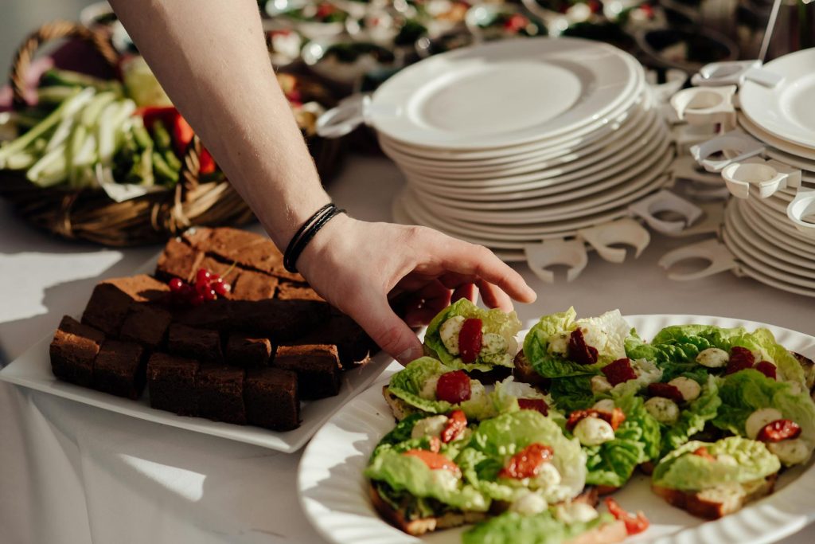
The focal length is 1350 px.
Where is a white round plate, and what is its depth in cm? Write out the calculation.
Location: (535, 159)
Endpoints: (400, 166), (654, 123)
Size in pixels = √((654 − 400)² + (166 − 123)²) = 258 px
Actual size ≈ 22.7 cm
Distance from the camera = focal length × actual size ÷ size in pixels = 1350 × 22.7 ÷ 258 = 118.8 cm
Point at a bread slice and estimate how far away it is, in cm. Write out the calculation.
Location: (718, 498)
Endpoints: (657, 495), (772, 491)
Size in pixels = √((772 − 657)² + (495 − 491)²) = 115 px
Actual size ≈ 7.3 cm
Distance from the camera = focal length × actual size ÷ size in pixels = 1350 × 7.3 ÷ 115 = 85.7 cm
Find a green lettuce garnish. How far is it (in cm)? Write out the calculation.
Location: (711, 469)
Endpoints: (653, 475), (777, 457)
Size in pixels = √((777 − 653)² + (475 − 457)²) = 125 px
Actual size ≈ 8.1 cm
Distance from the camera = focal length × actual size ÷ size in pixels = 1350 × 8.1 ÷ 125 = 87.5 cm
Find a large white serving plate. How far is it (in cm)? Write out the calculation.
Location: (504, 94)
Endpoints: (372, 113), (639, 72)
Size in pixels = √((639 − 372)² + (113 − 72)²) = 270 px
Actual size ≈ 25.6 cm
Distance from the camera = focal length × actual size ÷ size in pixels = 1350 × 25.6 ÷ 270 = 128.0 cm
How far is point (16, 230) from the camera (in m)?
1.395
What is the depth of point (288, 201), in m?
1.083
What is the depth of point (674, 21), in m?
1.501
